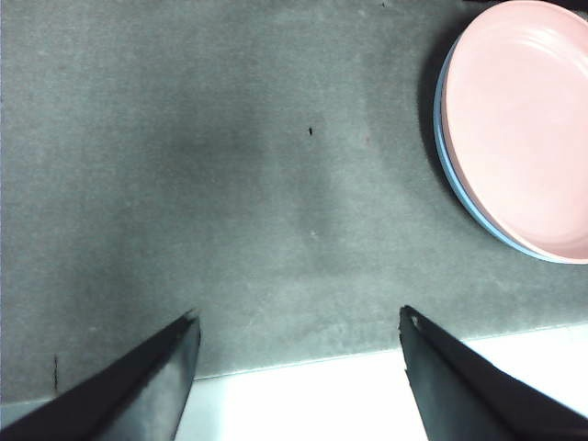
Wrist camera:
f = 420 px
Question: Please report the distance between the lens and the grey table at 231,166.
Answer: 10.7 inches.

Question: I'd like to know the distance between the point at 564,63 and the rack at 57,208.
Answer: Rack not found.

